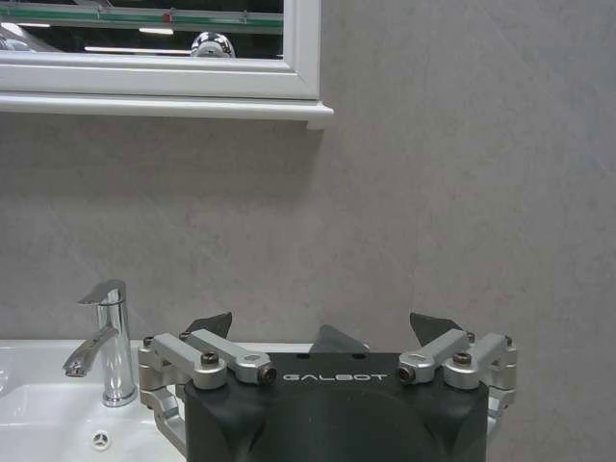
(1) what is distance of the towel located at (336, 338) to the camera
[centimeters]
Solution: approx. 61.4cm
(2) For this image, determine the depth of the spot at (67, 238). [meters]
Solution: approx. 0.626m
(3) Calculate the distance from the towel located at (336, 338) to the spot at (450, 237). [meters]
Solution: approx. 0.261m
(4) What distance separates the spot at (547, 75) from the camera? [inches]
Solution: approx. 24.0in
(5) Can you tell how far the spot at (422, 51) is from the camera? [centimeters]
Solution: approx. 60.0cm
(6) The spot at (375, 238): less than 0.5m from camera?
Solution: nope
